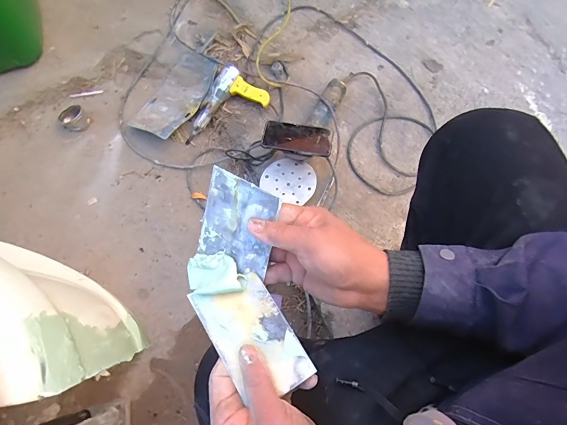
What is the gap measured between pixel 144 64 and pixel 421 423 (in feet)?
3.65

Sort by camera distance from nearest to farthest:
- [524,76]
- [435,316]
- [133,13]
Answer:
[435,316]
[524,76]
[133,13]

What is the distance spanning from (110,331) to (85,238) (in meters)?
0.59

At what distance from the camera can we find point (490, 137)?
1.215 ft

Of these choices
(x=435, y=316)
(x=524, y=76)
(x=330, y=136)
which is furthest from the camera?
(x=524, y=76)

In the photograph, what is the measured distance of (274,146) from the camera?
0.79m

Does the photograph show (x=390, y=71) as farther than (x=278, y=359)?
Yes

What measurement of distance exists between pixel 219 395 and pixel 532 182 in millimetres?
380

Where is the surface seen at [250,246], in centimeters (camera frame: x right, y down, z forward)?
(-3.4, 3.6, 35.7)

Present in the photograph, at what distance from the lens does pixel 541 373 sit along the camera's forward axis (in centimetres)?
21.3

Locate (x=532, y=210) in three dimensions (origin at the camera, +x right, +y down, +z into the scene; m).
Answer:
(0.260, -0.002, 0.357)

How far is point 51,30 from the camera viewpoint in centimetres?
102.3

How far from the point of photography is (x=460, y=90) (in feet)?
3.15

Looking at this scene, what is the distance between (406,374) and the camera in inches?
15.56

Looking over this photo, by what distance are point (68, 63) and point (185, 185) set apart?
0.53 m

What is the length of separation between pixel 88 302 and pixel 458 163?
439 millimetres

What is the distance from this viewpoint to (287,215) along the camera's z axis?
0.35 m

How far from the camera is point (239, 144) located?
3.088 feet

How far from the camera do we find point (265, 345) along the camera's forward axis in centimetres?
33.9

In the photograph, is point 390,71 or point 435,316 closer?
point 435,316

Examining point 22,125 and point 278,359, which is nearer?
point 278,359

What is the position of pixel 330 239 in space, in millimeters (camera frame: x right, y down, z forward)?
(43, 25, 320)

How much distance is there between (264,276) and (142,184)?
67.5 centimetres
